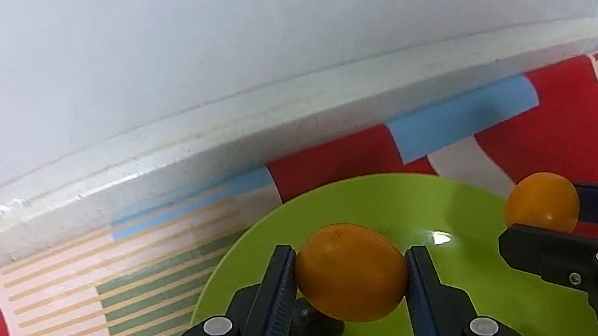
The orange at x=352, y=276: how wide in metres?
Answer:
0.032 metres.
